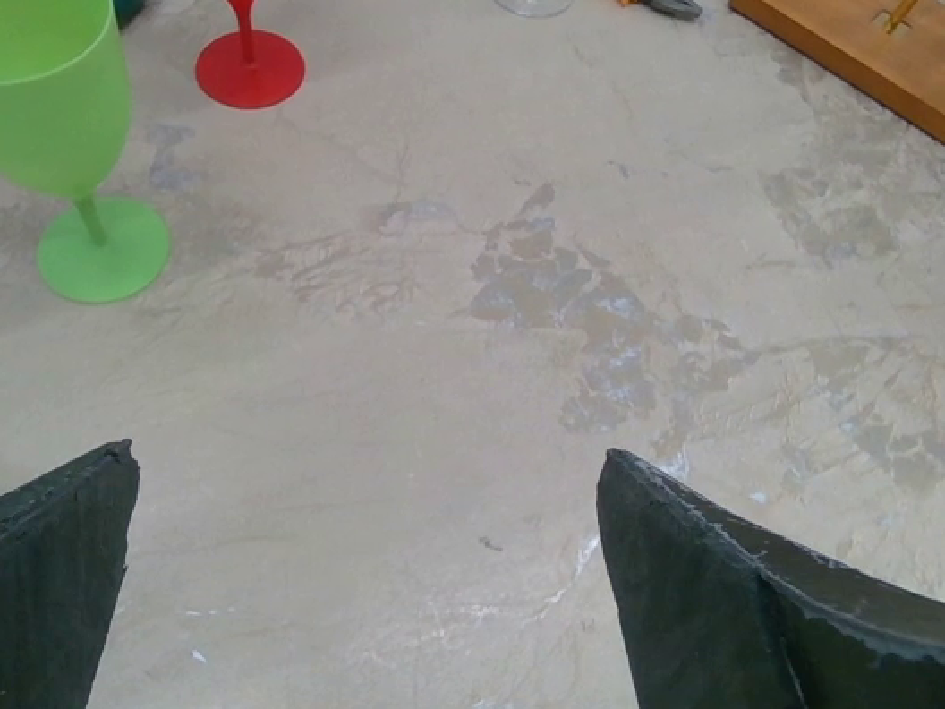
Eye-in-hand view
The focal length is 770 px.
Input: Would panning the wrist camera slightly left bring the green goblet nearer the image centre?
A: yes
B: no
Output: A
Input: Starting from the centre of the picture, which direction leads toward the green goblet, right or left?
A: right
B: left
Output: B
